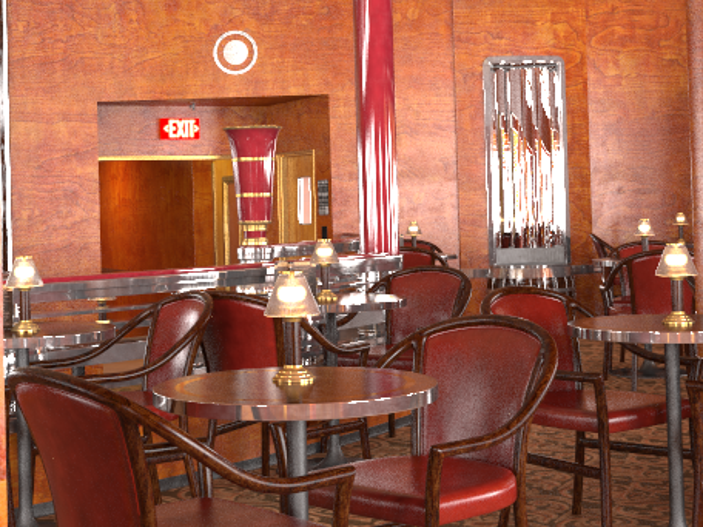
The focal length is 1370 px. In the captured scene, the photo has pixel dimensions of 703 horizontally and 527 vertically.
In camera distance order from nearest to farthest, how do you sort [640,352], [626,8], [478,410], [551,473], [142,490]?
[142,490]
[478,410]
[640,352]
[551,473]
[626,8]

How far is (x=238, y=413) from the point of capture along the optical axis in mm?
2796

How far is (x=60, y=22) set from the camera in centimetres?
1139

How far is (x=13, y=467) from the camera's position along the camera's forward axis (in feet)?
16.3

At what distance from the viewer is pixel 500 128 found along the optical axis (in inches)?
473

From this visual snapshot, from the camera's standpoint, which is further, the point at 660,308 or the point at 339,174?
the point at 339,174

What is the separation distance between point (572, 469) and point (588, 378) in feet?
1.07

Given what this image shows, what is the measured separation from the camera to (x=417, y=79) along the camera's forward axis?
11716 millimetres

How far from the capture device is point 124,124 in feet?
39.8

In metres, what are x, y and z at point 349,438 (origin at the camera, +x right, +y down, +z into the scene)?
(-0.01, 0.81, 6.46)

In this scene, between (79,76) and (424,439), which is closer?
(424,439)

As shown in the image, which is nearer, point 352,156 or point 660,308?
point 660,308

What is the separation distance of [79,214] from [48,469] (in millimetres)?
8923

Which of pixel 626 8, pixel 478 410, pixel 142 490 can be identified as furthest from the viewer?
pixel 626 8

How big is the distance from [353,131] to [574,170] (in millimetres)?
1987

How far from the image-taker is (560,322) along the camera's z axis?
4.91 metres

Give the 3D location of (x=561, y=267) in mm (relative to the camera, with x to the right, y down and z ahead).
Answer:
(1777, 25, 11733)

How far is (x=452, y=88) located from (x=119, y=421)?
950 centimetres

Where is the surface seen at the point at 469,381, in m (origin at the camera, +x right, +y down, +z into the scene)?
(0.31, 0.31, 3.66)

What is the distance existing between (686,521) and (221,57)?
7.54 m

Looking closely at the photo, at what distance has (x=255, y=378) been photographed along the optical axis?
3208 mm

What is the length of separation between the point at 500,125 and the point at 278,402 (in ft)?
30.9

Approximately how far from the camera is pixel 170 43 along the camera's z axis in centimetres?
1153
